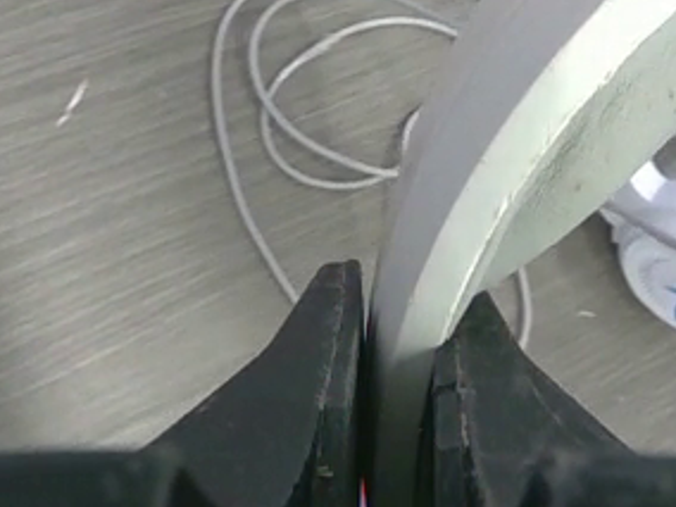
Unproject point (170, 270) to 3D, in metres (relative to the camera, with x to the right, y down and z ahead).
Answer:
(-0.078, 0.007, 0.493)

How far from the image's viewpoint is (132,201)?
489 mm

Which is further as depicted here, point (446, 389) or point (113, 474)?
point (446, 389)

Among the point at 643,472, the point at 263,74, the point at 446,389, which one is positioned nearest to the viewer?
the point at 643,472

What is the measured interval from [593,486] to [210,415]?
6.0cm

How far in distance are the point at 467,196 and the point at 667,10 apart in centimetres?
2.7

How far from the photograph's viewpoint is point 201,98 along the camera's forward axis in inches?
19.86

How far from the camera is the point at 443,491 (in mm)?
40

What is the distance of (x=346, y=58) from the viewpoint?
534 mm

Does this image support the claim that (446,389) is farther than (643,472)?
Yes

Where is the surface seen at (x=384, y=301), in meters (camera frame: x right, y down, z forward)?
(0.005, 0.005, 0.112)

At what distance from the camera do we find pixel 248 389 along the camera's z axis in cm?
9.6

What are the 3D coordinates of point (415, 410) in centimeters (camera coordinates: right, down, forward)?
(0.7, 1.3, 9.0)

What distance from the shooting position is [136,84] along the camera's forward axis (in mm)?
493

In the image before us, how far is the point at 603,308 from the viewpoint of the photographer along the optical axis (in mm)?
582

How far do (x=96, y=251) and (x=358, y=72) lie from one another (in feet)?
0.533

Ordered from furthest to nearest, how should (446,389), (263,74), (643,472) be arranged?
(263,74) → (446,389) → (643,472)

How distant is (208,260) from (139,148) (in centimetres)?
6.2

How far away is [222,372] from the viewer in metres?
0.498

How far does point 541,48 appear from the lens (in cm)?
10.0

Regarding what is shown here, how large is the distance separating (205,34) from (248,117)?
0.152ft

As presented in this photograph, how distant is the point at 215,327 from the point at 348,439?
419 millimetres
